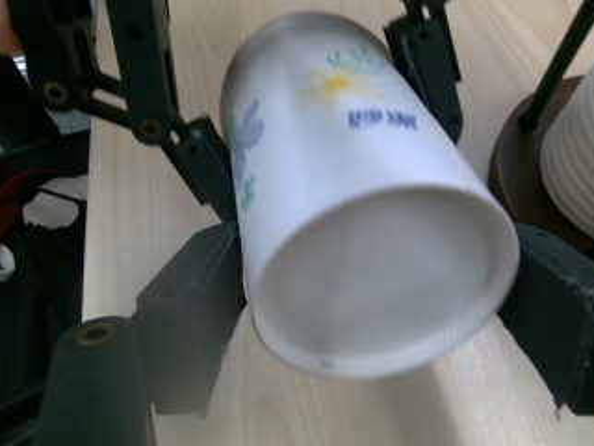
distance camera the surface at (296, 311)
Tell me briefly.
Around 8.2 centimetres.
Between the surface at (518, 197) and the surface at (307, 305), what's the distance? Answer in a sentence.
I get 11.3 centimetres.
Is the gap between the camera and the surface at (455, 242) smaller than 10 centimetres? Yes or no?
yes
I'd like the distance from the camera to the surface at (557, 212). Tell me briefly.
Somewhere near 14.6 centimetres.
